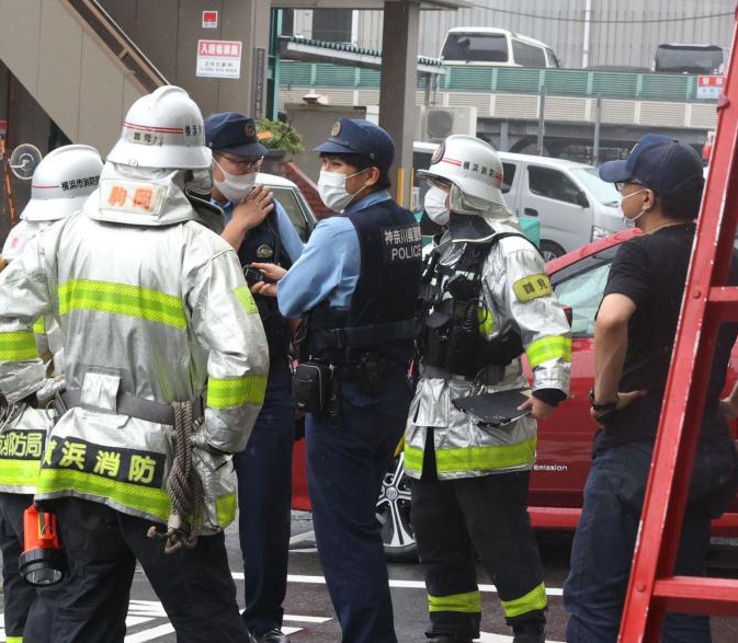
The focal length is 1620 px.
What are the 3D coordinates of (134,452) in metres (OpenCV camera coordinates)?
(-0.61, 0.34, 4.22)

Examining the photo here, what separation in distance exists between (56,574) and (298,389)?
1.19 metres

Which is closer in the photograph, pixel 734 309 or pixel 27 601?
pixel 734 309

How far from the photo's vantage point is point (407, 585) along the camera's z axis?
284 inches

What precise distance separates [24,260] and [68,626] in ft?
3.30

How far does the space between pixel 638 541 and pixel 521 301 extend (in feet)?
9.66

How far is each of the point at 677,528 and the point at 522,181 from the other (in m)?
22.9

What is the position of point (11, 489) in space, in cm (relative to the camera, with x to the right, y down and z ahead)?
(-107, 50, 481)

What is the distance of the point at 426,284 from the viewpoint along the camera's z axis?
226 inches

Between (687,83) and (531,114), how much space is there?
400 cm

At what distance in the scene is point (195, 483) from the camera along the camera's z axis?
4239 millimetres

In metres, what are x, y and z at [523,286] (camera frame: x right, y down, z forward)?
(0.53, -0.12, 5.56)

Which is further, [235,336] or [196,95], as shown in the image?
[196,95]

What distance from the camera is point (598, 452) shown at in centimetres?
469

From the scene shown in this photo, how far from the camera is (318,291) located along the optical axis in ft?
17.2

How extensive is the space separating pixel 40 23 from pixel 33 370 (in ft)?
47.5

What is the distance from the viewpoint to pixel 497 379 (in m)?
5.71

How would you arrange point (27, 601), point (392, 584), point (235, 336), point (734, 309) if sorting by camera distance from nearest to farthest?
point (734, 309)
point (235, 336)
point (27, 601)
point (392, 584)

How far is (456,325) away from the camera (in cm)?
563

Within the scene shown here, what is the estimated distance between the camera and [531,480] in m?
7.27

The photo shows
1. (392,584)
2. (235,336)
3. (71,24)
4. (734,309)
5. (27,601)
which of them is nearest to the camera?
(734,309)

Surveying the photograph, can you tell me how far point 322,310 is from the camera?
5311 millimetres
